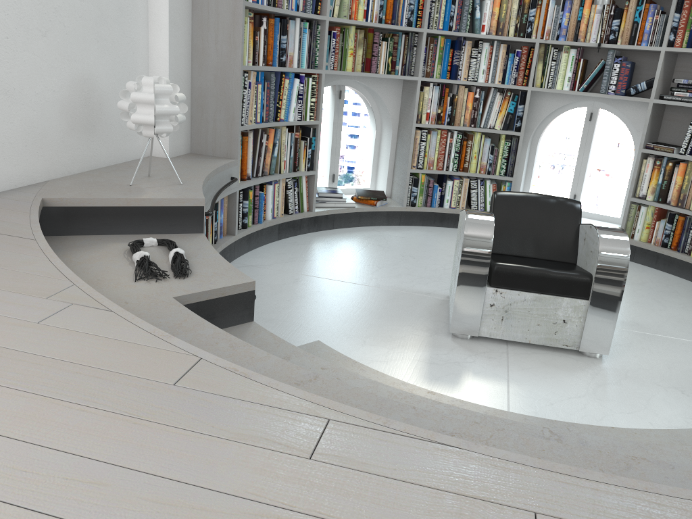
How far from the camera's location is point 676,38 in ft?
14.5

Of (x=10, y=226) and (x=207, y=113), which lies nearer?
(x=10, y=226)

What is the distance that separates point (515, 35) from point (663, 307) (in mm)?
2462

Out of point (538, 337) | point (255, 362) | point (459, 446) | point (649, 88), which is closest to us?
point (459, 446)

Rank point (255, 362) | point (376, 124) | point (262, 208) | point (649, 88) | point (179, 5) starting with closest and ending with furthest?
point (255, 362) < point (179, 5) < point (262, 208) < point (649, 88) < point (376, 124)

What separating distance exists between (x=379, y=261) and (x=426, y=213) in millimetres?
1181

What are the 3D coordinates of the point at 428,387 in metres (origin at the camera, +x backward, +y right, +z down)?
(-2.70, 0.37, 0.66)

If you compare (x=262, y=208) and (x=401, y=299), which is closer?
(x=401, y=299)

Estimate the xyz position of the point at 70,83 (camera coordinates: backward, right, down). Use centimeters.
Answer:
(-296, -136, -78)

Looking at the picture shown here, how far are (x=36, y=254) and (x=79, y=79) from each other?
142 centimetres

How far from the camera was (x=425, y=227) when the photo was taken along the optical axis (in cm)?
535

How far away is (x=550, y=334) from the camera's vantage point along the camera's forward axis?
3.12m

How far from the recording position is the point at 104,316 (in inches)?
61.0

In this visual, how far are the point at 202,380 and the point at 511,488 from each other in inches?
26.1

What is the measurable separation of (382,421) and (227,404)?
1.04ft

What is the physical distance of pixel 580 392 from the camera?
277 cm

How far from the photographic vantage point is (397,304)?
11.8 ft

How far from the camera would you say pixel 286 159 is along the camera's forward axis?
454 centimetres

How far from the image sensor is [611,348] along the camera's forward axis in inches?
128

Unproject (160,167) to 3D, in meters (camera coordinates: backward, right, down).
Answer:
(-3.42, -1.06, -0.42)

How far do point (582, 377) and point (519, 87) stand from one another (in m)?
2.88

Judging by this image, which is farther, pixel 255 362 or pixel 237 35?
pixel 237 35

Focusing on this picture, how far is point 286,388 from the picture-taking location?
129 cm
